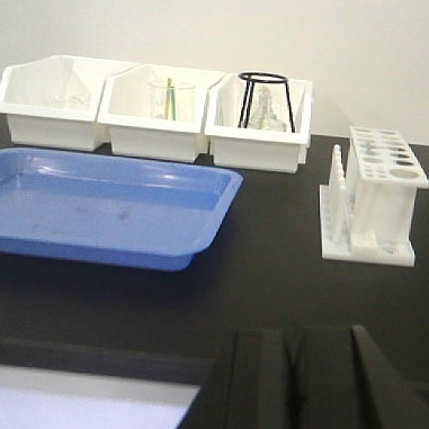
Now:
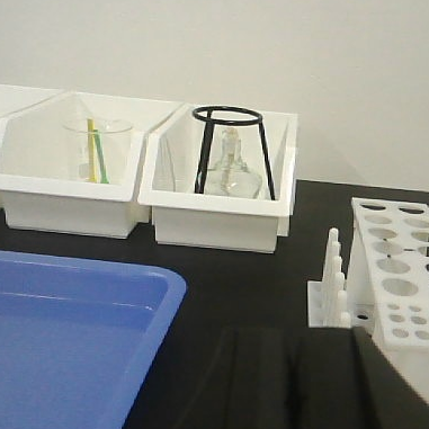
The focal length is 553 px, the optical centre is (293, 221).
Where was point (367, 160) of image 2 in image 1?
[365, 119]
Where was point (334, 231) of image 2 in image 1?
[337, 147]
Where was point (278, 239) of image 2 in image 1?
[299, 165]
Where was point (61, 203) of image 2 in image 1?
[150, 135]
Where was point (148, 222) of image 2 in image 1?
[206, 153]
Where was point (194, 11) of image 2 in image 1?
[236, 5]
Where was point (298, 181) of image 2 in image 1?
[312, 135]
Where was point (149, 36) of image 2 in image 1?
[202, 23]
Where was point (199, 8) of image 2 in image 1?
[240, 2]
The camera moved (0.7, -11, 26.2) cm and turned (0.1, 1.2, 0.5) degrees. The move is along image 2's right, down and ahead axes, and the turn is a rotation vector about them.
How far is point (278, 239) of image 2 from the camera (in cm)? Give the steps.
In image 1: (299, 165)
Lens distortion: small
Without the rotation = (299, 165) rotated by (-0.1, -1.2, -0.5) degrees = (287, 166)
Shift in y = 166 - 239 = -73 px
Pixels from centre = 166 - 221 = -55 px
Depth = (focal length × move down - pixels from centre × move ahead) / shift = (553 × (-11) - (-55) × 26.2) / (-73) = (-6083 - (-1441)) / (-73) = -4642 / (-73) = 63.6 cm
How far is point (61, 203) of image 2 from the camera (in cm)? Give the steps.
In image 1: (150, 135)
Lens distortion: small
Without the rotation = (150, 135) rotated by (-0.1, -1.2, -0.5) degrees = (137, 137)
Shift in x = 137 - 61 = 76 px
Pixels from centre = 137 - 293 = -156 px
Depth = (focal length × move right - pixels from centre × move ahead) / shift = (553 × 0.7 - (-156) × 26.2) / 76 = (387.1 - (-4087.2)) / 76 = 4474.3 / 76 = 58.9 cm
